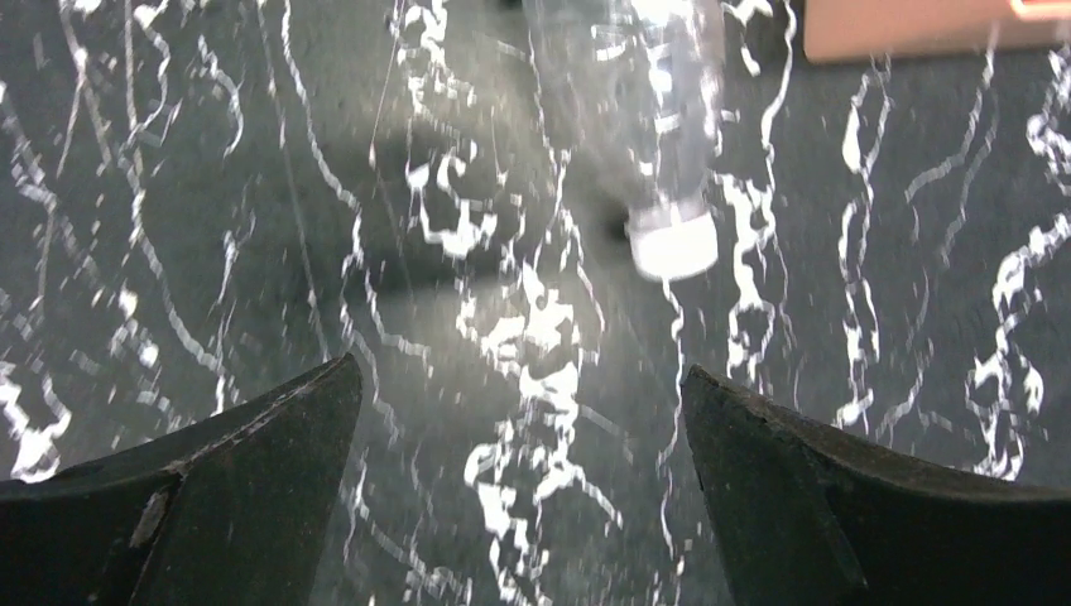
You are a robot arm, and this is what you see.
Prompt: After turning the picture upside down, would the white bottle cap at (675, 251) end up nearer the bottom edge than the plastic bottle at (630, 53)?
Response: no

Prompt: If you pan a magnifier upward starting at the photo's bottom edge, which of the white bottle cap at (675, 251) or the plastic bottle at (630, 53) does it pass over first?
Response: the white bottle cap

